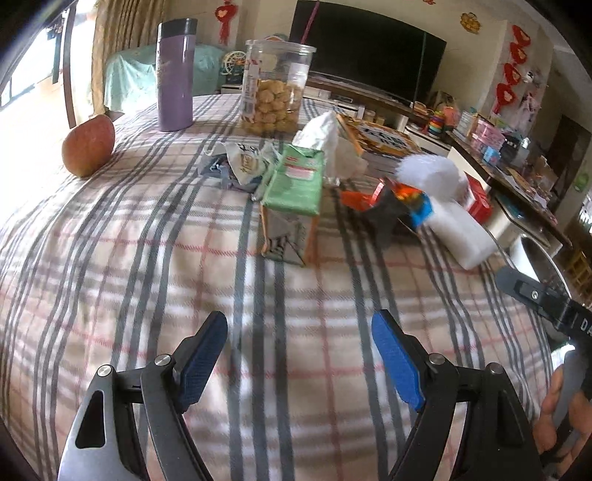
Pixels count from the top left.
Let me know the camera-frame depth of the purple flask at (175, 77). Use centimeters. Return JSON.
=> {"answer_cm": 22.9}
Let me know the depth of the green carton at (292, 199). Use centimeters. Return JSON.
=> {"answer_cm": 12.8}
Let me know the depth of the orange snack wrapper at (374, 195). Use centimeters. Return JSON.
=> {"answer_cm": 16.5}
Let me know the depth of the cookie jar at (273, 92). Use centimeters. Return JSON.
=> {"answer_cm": 26.0}
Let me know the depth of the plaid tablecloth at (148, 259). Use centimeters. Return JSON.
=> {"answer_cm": 13.6}
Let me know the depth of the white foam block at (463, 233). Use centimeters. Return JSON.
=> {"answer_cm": 17.0}
